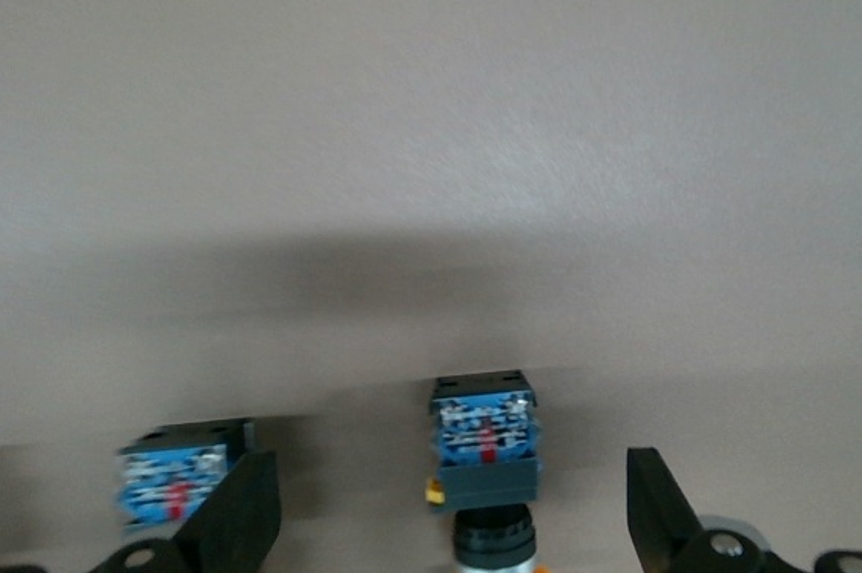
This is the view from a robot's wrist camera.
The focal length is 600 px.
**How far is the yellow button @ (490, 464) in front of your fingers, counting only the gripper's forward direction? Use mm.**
28 mm

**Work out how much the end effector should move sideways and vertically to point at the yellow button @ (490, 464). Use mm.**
11 mm right, 16 mm down

